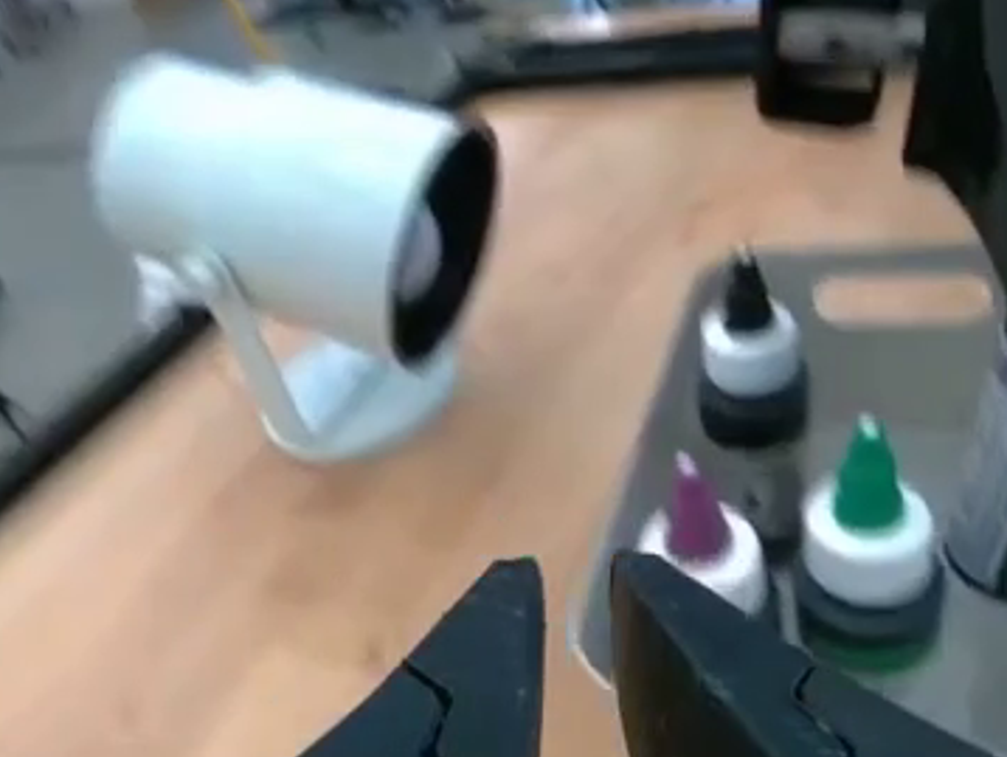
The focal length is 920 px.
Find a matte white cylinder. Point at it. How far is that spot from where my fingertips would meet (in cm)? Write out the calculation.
Where the fingertips would meet: at (567, 576), depth ≈ 11.0 cm
Matte white cylinder: at (265, 167), depth ≈ 35.7 cm
Forward = object depth - fingertip depth = 35.7 - 11.0 = 24.7 cm
Right of the fingertips ≈ -9.5 cm
Down from the fingertips ≈ -11.7 cm
Total distance = sqrt(forward^2 + right^2 + down^2) = sqrt(24.7^2 + (-9.5)^2 + (-11.7)^2) = 28.9 cm
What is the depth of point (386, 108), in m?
0.371
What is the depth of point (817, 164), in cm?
54.9
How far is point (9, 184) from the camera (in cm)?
371.3
